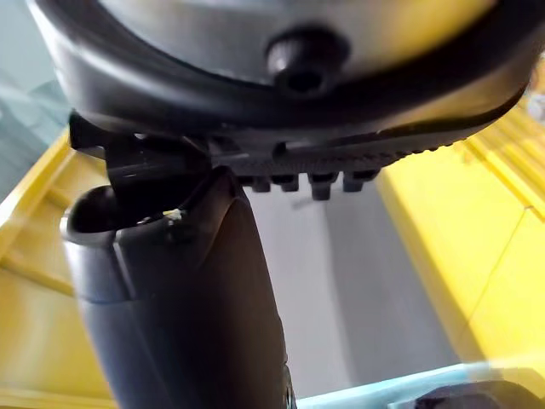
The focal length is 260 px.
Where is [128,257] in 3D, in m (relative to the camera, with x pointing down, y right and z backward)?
(0.009, -0.028, -0.049)

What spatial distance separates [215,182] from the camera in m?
0.064

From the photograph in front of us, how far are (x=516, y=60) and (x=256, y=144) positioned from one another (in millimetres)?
59

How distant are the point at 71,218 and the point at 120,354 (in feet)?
0.104

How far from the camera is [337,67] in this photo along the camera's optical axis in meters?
0.050

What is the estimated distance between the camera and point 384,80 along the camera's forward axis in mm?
53

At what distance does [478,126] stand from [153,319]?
92 millimetres

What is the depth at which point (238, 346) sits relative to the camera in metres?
0.064

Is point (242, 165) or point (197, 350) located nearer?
point (197, 350)

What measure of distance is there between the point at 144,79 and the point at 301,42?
3.1cm

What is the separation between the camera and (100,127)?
0.064 m

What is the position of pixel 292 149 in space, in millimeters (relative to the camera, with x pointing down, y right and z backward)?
(-17, 4, -74)

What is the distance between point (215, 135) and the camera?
0.063 metres

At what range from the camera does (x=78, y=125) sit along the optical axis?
66mm

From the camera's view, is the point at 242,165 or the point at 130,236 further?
the point at 242,165

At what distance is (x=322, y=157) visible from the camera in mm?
80

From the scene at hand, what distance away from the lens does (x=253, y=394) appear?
2.72 inches

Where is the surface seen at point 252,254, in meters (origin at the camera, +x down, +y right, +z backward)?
(0.013, -0.007, -0.073)

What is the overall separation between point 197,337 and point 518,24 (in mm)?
90
